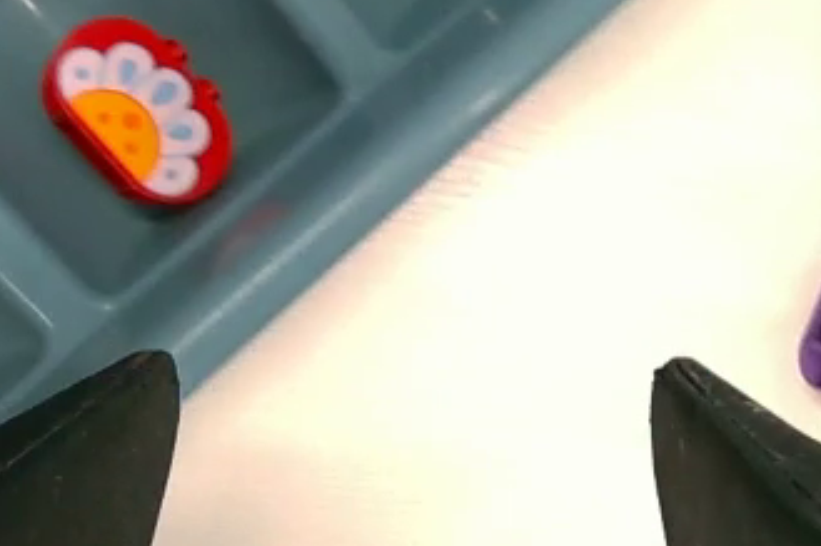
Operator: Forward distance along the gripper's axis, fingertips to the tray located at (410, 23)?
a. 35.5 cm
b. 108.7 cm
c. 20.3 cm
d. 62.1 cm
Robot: c
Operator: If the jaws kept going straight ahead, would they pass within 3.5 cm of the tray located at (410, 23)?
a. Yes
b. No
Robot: b
